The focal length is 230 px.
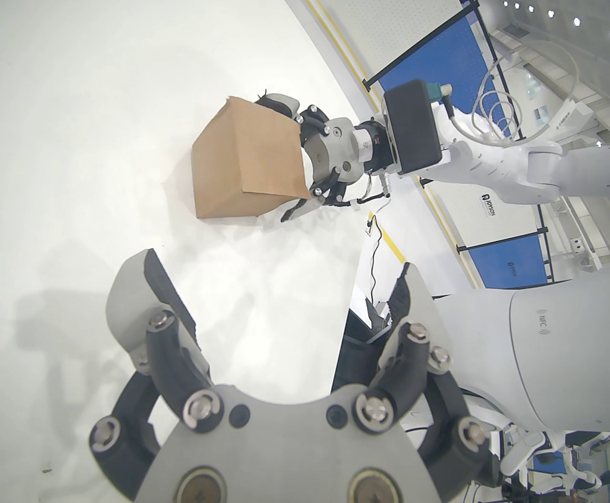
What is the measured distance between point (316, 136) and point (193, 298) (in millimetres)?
212

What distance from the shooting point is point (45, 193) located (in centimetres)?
14.6

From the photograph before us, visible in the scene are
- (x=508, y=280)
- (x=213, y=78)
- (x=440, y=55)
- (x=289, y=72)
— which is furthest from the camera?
(x=508, y=280)

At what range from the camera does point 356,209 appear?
0.478m

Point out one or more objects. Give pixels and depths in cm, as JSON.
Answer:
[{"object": "blue panel", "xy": [512, 271], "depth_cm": 345.5}, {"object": "white wall panel", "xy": [488, 206], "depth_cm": 289.3}]

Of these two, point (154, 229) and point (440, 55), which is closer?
point (154, 229)

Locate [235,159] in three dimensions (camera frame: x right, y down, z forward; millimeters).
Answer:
(-44, -74, 175)

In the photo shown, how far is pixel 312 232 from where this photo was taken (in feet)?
1.167

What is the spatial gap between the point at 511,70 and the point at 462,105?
62.1 centimetres

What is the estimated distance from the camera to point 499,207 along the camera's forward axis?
2.845 meters

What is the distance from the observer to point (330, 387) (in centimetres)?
31.0

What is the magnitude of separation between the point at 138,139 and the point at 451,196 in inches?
145.56

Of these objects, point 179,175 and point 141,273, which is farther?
point 179,175

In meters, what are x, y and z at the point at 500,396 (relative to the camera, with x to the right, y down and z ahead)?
(0.303, 0.203, 0.304)

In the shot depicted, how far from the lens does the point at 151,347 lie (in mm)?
71

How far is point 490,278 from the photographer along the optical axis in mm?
3734

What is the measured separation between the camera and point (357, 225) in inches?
18.41

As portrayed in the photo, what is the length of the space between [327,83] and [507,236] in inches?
155.37
